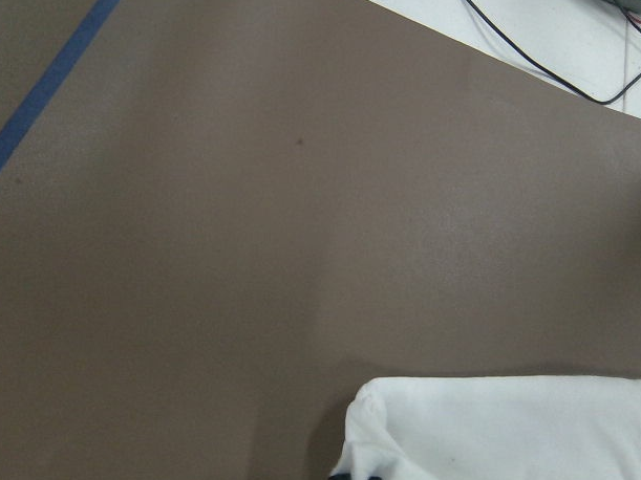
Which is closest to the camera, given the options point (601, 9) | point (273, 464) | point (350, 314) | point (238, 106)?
point (273, 464)

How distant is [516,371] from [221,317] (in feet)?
0.476

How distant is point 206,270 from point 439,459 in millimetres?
132

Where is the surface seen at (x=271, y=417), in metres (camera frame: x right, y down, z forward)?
(-0.021, 0.074, 0.204)

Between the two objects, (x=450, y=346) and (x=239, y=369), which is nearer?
(x=239, y=369)

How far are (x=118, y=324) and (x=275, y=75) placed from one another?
15.3 centimetres

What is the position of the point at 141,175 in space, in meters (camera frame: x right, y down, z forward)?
(-0.084, -0.030, 0.228)

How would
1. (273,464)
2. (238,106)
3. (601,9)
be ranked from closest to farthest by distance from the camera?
(273,464) → (238,106) → (601,9)

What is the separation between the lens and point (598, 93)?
1.599 feet

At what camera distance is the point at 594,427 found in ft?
0.780

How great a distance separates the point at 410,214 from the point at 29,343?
0.601 feet

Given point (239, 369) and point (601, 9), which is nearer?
point (239, 369)

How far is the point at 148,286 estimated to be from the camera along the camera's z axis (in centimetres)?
21.1

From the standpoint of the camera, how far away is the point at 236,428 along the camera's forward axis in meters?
0.199

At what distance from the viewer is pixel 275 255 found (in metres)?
0.230

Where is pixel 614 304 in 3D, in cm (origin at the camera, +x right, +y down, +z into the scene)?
(16.2, 3.6, 26.8)

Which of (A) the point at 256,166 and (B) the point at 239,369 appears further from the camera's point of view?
(A) the point at 256,166

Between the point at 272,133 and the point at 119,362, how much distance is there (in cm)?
13.2

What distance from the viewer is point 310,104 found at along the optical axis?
0.267 metres

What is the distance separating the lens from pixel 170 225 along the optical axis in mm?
223

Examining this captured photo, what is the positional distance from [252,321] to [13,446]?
0.100m

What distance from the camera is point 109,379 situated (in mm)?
194

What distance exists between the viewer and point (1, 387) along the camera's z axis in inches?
7.25
